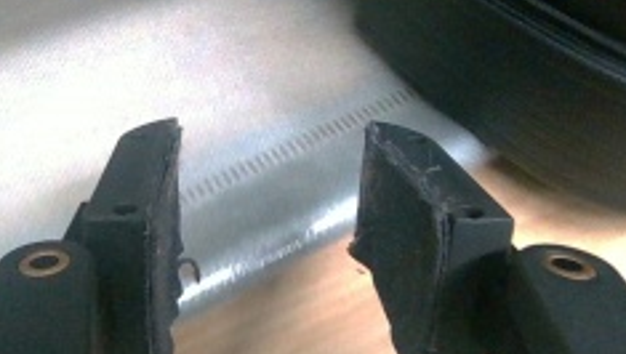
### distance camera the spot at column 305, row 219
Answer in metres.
0.132

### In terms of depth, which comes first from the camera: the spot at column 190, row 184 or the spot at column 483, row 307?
spot at column 483, row 307

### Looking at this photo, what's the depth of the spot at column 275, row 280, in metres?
0.127

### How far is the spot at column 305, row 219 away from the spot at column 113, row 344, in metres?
0.065

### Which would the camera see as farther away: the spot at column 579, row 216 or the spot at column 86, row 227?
spot at column 579, row 216

